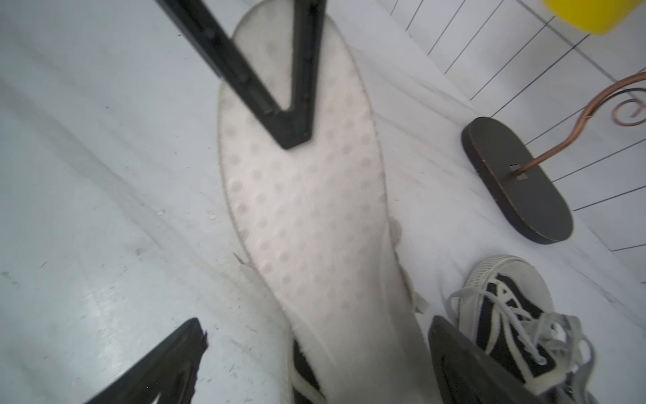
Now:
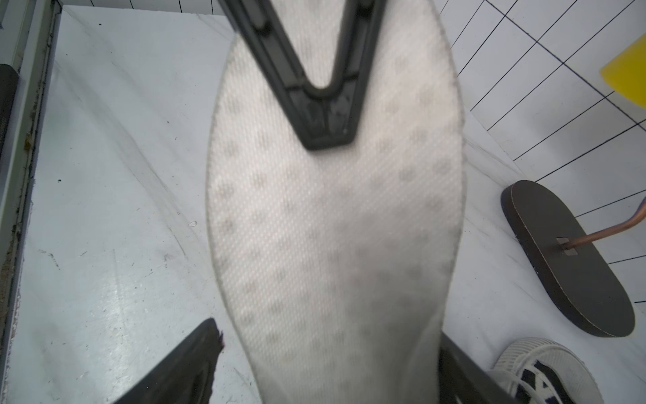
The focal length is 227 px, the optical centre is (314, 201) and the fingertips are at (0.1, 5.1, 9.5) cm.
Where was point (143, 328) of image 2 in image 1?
[130, 324]
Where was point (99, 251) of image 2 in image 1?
[61, 259]
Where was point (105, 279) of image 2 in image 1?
[76, 285]
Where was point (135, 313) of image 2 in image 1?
[118, 311]
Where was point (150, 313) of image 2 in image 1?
[134, 308]
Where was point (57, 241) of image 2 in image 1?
[7, 258]
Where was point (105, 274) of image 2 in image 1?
[74, 280]
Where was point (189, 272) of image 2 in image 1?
[167, 262]
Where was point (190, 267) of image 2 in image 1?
[167, 256]
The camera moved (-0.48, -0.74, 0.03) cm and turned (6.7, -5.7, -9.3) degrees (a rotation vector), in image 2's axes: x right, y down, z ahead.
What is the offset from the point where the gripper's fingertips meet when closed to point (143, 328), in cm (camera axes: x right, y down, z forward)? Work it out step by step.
In image 1: (130, 324)
Lens distortion: small
With the camera's turn undone = (130, 324) rotated by (-6.7, 5.7, 9.3) degrees = (136, 319)
Disparity in y = 319 − 328 = -9 px, too small to triangulate
Estimated depth ≈ 19.2 cm
Right of the camera ≈ -14.5 cm
Down from the camera ≈ 10.1 cm
Offset = (right, down, depth) − fingertips = (-14.5, 10.1, 19.2) − (0.1, 5.1, 9.5) = (-14.6, 5.0, 9.7) cm
Between the fingers? no
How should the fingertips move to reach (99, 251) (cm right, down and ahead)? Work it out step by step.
In image 1: (61, 259)
Lens distortion: small
With the camera's turn undone = (61, 259) rotated by (-6.7, 5.7, 9.3) degrees = (94, 243)
Disparity in y = 243 − 251 = -8 px, too small to triangulate
Estimated depth ≈ 21.1 cm
Right of the camera ≈ -20.1 cm
Down from the camera ≈ 4.4 cm
Offset = (right, down, depth) − fingertips = (-20.1, 4.4, 21.1) − (0.1, 5.1, 9.5) = (-20.2, -0.7, 11.6) cm
Between the fingers? no
